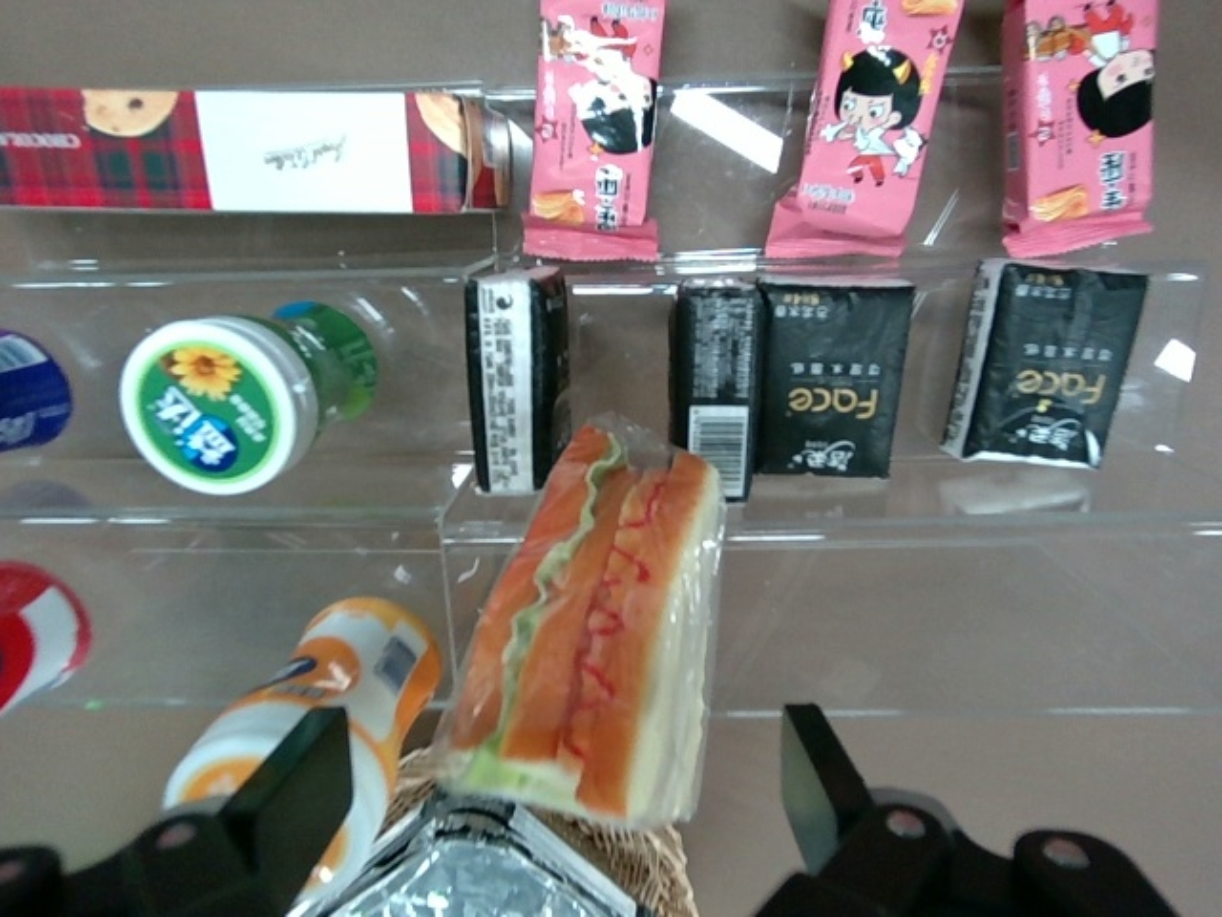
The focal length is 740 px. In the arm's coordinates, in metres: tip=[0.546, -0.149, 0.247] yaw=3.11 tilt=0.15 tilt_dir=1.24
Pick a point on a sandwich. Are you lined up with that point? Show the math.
Sandwich: at (590, 621)
Where the gripper would land: (579, 676)
Gap right in the image ≈ 0.001 m
Gap up in the image ≈ 0.005 m
Image right, in the arm's axes = (cos(yaw), sin(yaw)) = (cos(3.11), sin(3.11)) = (-1.000, 0.032)
Image up, in the arm's axes = (-sin(yaw), cos(yaw)) = (-0.032, -1.000)
Move = gap right · image right + gap up · image up = 0.001 · (-1.000, 0.032) + 0.005 · (-0.032, -1.000) = (-0.001, -0.005) m
New position = tip + move = (0.546, -0.149) + (-0.001, -0.005) = (0.545, -0.154) m
Distance to move = √((-0.001)² + (-0.005)²) = 0.005 m
Lined up (within 0.02 m)? 0.005 < 0.02, so yes
